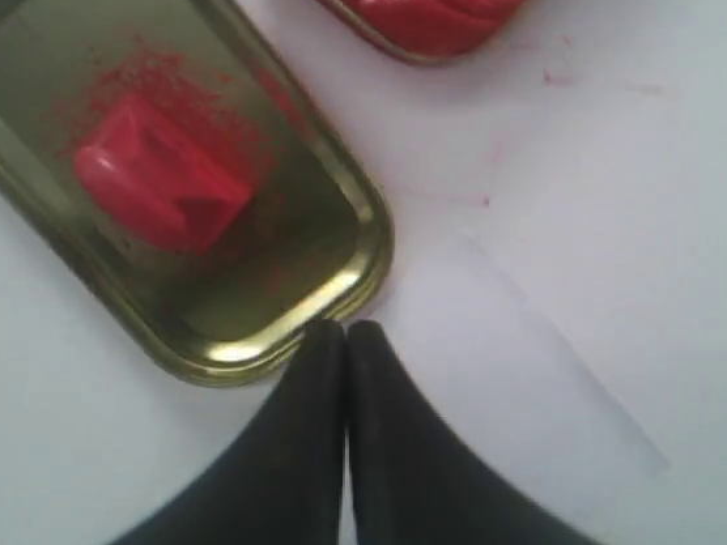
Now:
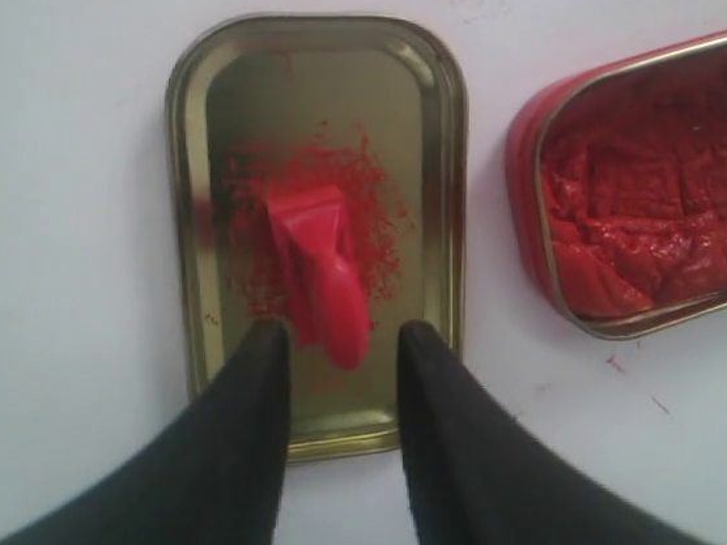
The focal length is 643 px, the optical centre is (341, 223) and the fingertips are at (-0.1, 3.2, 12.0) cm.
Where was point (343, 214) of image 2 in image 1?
[145, 114]
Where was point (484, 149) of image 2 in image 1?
out of view
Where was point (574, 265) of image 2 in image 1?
[409, 9]
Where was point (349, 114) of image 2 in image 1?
[107, 25]
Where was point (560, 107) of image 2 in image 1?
out of view
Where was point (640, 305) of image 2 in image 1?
out of view
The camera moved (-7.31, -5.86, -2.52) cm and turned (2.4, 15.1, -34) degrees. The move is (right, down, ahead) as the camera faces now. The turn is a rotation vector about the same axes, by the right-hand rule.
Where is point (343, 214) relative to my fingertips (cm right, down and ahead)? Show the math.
Same point in image 1: (145, 114)
Lens distortion: small
With the camera's turn undone = (145, 114) rotated by (-2.4, -15.1, 34) degrees = (54, -21)
Parallax in x = 54 - 343 = -289 px
Pixels from centre = 54 - 341 = -287 px
Depth = (focal length × move right - pixels from centre × move ahead) / parallax = (643 × (-7.31) - (-287) × (-2.52)) / (-289) = (-4700.33 - 723.24) / (-289) = -5423.57 / (-289) = 18.8 cm
Right of the camera = (x - centre x) × depth / focal length = (343 - 341) × 18.8 / 643 = 0.1 cm
Down from the camera = (y - centre y) × depth / focal length = (214 - 223) × 18.8 / 643 = -0.3 cm
From the fingertips = (right, down, depth) - fingertips = (0.1, -0.3, 18.8) - (-0.1, 3.2, 12.0) = (0.2, -3.5, 6.8) cm
Between the fingers? no
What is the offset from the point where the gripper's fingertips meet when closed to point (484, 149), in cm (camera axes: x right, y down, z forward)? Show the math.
Same point in image 1: out of view, so can't triangulate
Depth by eye ≈ 20.7 cm
Right of the camera = (x - centre x) × depth / focal length = (484 - 341) × 20.7 / 643 = 4.6 cm
Down from the camera = (y - centre y) × depth / focal length = (149 - 223) × 20.7 / 643 = -2.4 cm
From the fingertips = (right, down, depth) - fingertips = (4.6, -2.4, 20.7) - (-0.1, 3.2, 12.0) = (4.7, -5.6, 8.7) cm
Between the fingers? no
